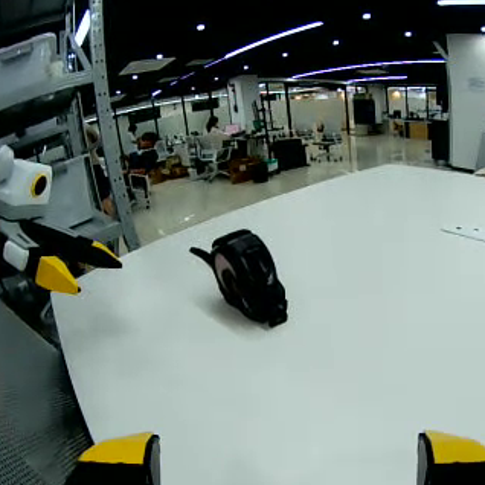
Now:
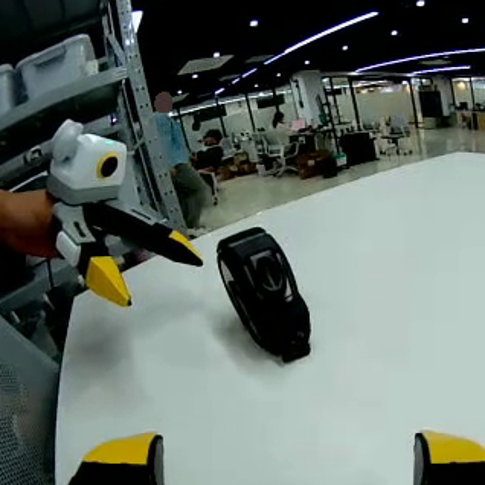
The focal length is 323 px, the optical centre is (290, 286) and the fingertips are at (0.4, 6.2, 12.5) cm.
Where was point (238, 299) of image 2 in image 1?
[232, 283]
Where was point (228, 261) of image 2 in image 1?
[226, 254]
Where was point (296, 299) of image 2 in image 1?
[275, 283]
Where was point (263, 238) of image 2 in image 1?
[251, 238]
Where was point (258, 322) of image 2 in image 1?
[250, 299]
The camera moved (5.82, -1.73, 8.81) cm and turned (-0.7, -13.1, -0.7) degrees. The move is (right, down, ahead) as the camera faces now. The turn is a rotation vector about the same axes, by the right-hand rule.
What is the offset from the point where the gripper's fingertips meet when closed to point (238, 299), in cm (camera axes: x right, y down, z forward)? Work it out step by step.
In image 1: (232, 283)
Lens distortion: small
Without the rotation = (232, 283) rotated by (0.7, 13.1, 0.7) degrees = (307, 279)
Disparity in x = 307 - 238 = 69 px
Pixels from centre = 307 - 290 = 17 px
Depth = (focal length × move right - pixels from centre × move ahead) / disparity = (323 × 5.82 - 17 × 8.81) / 69 = (1879.86 - 149.77) / 69 = 1730.09 / 69 = 25.1 cm
Right of the camera = (x - centre x) × depth / focal length = (238 - 290) × 25.1 / 323 = -4.0 cm
Down from the camera = (y - centre y) × depth / focal length = (299 - 286) × 25.1 / 323 = 1.0 cm
Offset = (right, down, depth) - fingertips = (-4.0, 1.0, 25.1) - (0.4, 6.2, 12.5) = (-4.4, -5.2, 12.6) cm
Would the fingertips close on that exact spot? no
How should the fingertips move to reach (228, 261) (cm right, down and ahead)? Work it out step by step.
In image 1: (226, 254)
Lens distortion: small
Without the rotation = (226, 254) rotated by (0.7, 13.1, 0.7) degrees = (301, 250)
Disparity in x = 301 - 228 = 73 px
Pixels from centre = 301 - 290 = 11 px
Depth = (focal length × move right - pixels from centre × move ahead) / disparity = (323 × 5.82 - 11 × 8.81) / 73 = (1879.86 - 96.91) / 73 = 1782.95 / 73 = 24.4 cm
Right of the camera = (x - centre x) × depth / focal length = (228 - 290) × 24.4 / 323 = -4.7 cm
Down from the camera = (y - centre y) × depth / focal length = (261 - 286) × 24.4 / 323 = -1.9 cm
Offset = (right, down, depth) - fingertips = (-4.7, -1.9, 24.4) - (0.4, 6.2, 12.5) = (-5.1, -8.1, 11.9) cm
Would the fingertips close on that exact spot? no
